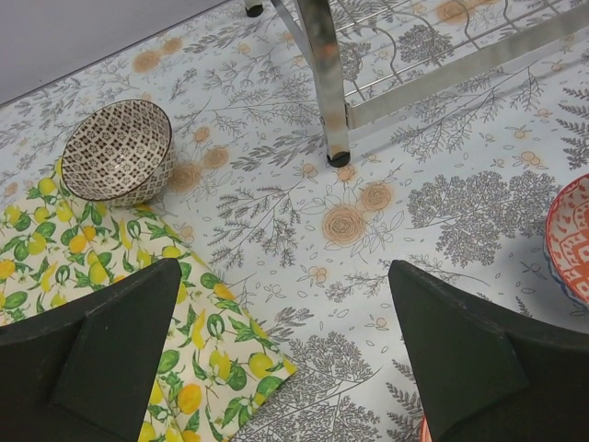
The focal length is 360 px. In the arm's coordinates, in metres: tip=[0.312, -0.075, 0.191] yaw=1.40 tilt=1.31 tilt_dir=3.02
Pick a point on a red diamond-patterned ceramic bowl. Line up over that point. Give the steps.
Red diamond-patterned ceramic bowl: at (567, 223)
Spot straight below the gripper: (323, 330)
Error right in the image ≈ 0.196 m
Error up in the image ≈ 0.071 m
Image right, in the arm's axes = (cos(yaw), sin(yaw)) = (cos(1.40), sin(1.40)) = (0.170, 0.985)
Image up, in the arm's axes = (-sin(yaw), cos(yaw)) = (-0.985, 0.170)
Move = error right · image right + error up · image up = 0.196 · (0.170, 0.985) + 0.071 · (-0.985, 0.170) = (-0.037, 0.205) m
New position = tip + move = (0.312, -0.075) + (-0.037, 0.205) = (0.275, 0.130) m
Distance to move = √((-0.037)² + 0.205²) = 0.208 m
Lined up already (within 0.02 m)? 0.208 ≥ 0.02, so no
